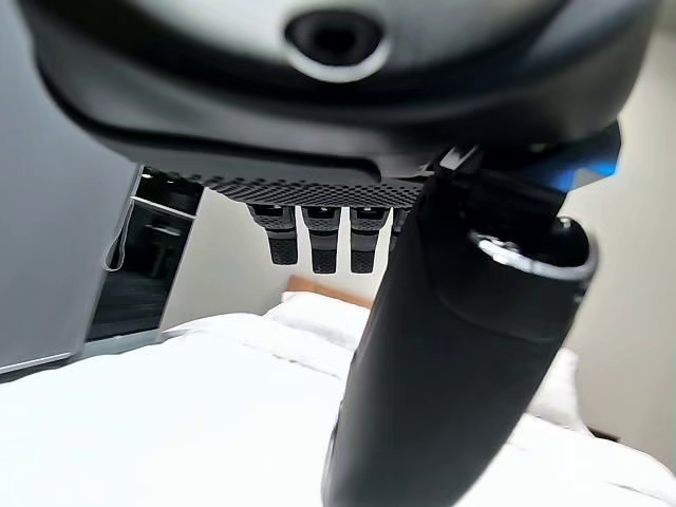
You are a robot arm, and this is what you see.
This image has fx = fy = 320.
Which is closer: point (341,458), point (579,301)?
[A] point (579,301)
[B] point (341,458)
A
Is distance camera to point (396,287) smaller than 3.3 cm?
[A] Yes
[B] No
B
Estimate the true distance between point (603,139) and point (341,458).
[A] 5.9 cm
[B] 9.3 cm
[C] 22.5 cm
[D] 14.4 cm
B
Give the depth of point (603,139) relative to the camera.
[A] 1.5 cm
[B] 2.9 cm
[C] 0.8 cm
[D] 5.6 cm
D
